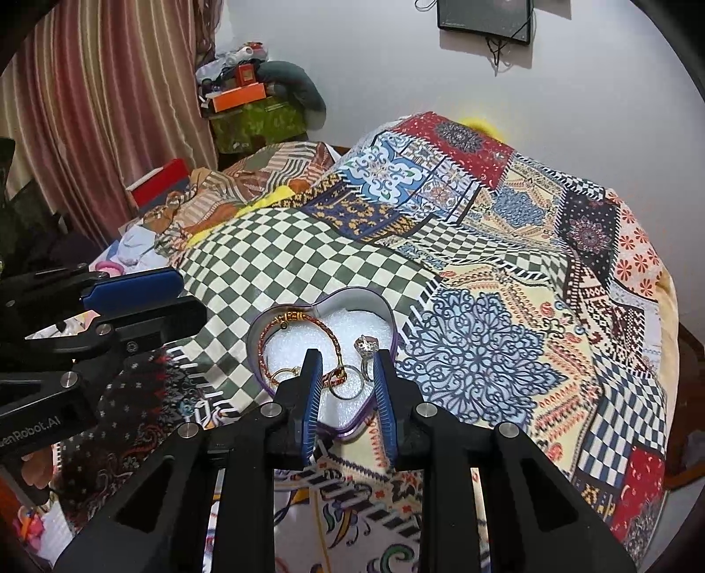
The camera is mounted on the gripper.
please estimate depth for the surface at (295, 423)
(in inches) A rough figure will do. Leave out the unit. 3
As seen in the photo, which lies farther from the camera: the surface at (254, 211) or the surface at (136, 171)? surface at (136, 171)
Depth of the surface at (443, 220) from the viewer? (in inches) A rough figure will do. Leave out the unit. 14
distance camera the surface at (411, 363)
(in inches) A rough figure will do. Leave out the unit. 7
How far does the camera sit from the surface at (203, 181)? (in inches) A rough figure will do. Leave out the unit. 32
